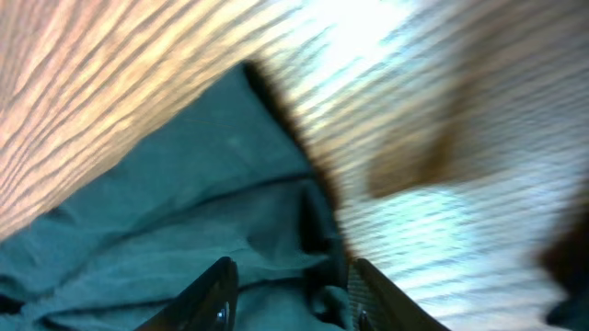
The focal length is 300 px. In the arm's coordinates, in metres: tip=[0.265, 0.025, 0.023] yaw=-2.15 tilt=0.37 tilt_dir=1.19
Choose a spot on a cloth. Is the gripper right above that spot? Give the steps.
Cloth: pixel (209, 196)
Going straight down, the gripper lands at: (318, 219)
Error right in the image ≈ -0.051 m
Error up in the image ≈ -0.001 m
Image right, in the arm's axes = (cos(yaw), sin(yaw)) = (cos(-2.15), sin(-2.15)) = (-0.547, -0.837)
Image up, in the arm's axes = (-sin(yaw), cos(yaw)) = (0.837, -0.547)
Move = error right * image right + error up * image up = -0.051 * (-0.547, -0.837) + (-0.001) * (0.837, -0.547) = (0.027, 0.043) m
Target = tip + move = (0.265, 0.025) + (0.027, 0.043) = (0.292, 0.068) m
Length of the move = sqrt(0.027^2 + 0.043^2) = 0.051 m
Lined up (within 0.02 m)? 0.051 >= 0.02, so no
